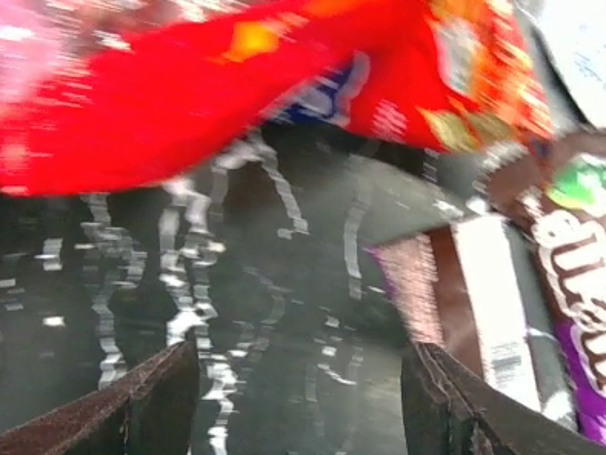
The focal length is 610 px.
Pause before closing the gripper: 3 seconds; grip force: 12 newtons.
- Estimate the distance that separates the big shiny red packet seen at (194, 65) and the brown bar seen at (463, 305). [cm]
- 13.0 cm
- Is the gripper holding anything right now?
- No, there is nothing between its two dark fingers.
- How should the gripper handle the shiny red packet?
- Gently, without crushing or tearing it.
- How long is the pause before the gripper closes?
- The pause before the gripper closes is 3 seconds.
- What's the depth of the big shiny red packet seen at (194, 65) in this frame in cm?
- 17.7 cm
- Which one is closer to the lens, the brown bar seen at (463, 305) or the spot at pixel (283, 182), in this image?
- the brown bar seen at (463, 305)
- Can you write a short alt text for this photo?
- Two dark gripper fingers reach over a dark, shiny surface with colourful wrapped packets on it.
